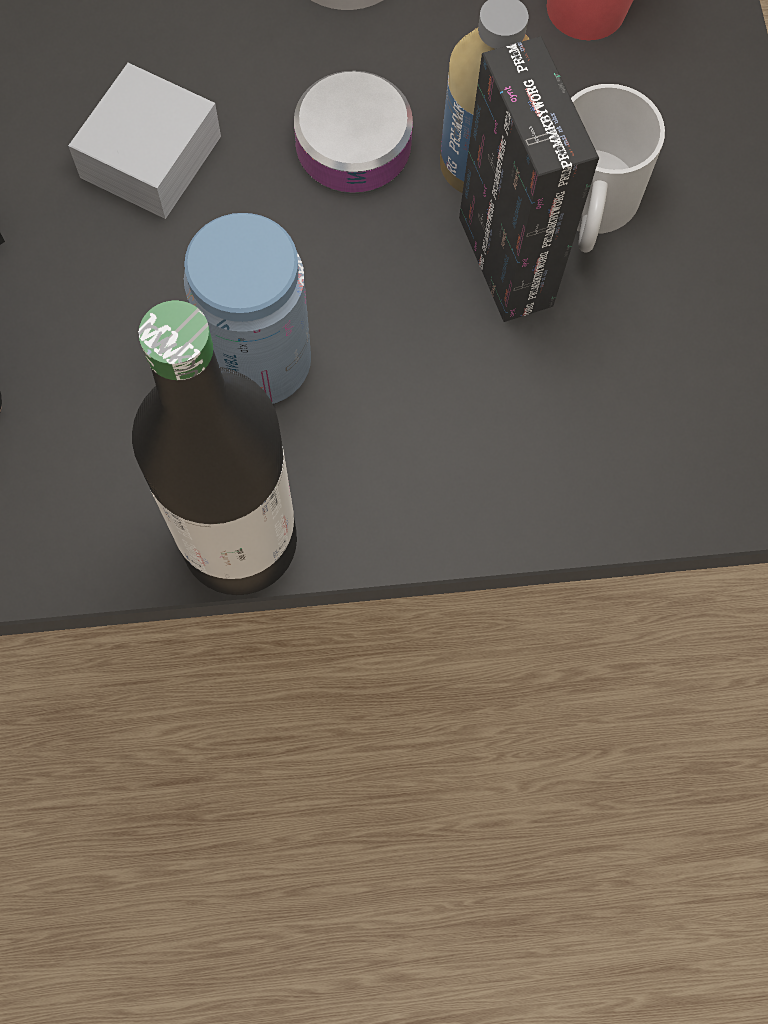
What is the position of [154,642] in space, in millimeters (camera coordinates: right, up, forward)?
(-306, -174, 1653)

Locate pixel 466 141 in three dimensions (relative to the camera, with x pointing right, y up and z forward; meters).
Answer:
(0.056, 0.253, 0.845)

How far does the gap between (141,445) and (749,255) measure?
1.615 feet

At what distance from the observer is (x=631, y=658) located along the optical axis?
5.438 ft

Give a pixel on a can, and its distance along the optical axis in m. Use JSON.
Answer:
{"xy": [353, 131], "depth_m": 0.877}

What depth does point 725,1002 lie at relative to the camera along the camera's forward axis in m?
1.523

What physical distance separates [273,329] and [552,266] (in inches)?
7.78

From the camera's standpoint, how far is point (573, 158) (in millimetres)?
704

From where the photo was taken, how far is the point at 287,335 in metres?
0.763

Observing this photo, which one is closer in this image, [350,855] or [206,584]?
[206,584]

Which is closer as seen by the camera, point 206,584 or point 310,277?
point 206,584

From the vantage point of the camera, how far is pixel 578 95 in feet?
2.762

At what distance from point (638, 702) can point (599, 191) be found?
0.955 m

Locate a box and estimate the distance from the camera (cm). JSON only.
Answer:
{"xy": [524, 177], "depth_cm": 72.4}

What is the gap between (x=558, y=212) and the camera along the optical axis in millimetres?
748

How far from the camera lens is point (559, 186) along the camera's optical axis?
2.360 ft

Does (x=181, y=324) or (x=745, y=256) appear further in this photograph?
(x=745, y=256)

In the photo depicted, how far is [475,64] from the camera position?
78.9cm

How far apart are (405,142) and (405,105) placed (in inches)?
1.14
